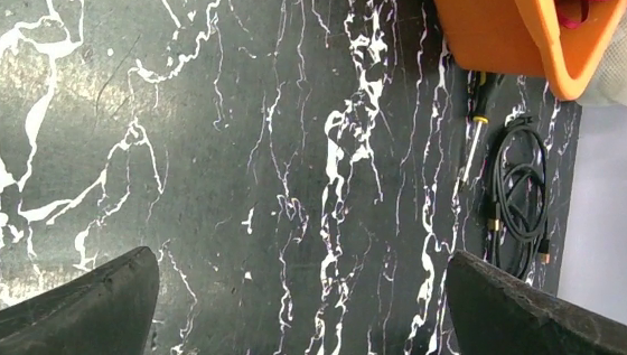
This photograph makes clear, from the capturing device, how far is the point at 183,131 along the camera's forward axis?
0.266m

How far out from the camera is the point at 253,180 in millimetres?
302

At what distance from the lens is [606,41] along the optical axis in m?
0.436

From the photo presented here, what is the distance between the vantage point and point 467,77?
481 millimetres

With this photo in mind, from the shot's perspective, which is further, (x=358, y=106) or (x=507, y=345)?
(x=358, y=106)

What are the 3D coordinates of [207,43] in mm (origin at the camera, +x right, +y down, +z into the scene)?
(-59, -75, 274)

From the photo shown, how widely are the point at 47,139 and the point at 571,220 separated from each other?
0.764 metres

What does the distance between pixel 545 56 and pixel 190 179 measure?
26.5 centimetres

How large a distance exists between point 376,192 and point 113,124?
0.217 metres

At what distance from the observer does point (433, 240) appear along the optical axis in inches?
17.99

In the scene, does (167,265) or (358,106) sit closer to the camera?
(167,265)

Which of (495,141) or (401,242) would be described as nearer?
(401,242)

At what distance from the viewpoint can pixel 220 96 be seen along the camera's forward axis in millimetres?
281

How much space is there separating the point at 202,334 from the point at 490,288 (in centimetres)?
21.1

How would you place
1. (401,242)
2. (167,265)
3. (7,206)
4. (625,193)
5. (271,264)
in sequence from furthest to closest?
(625,193) > (401,242) > (271,264) > (167,265) > (7,206)

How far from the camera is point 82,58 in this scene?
22.6 cm

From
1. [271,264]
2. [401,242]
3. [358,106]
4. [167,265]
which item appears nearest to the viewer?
[167,265]

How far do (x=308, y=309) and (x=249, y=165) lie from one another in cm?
11.8

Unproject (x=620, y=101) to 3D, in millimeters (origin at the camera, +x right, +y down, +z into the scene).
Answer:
(395, -97, 625)

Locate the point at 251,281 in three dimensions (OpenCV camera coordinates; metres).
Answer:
(-0.040, 0.067, 0.306)

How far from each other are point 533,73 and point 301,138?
0.670ft

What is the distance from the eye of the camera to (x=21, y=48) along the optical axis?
209 millimetres

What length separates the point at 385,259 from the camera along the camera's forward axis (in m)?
0.406
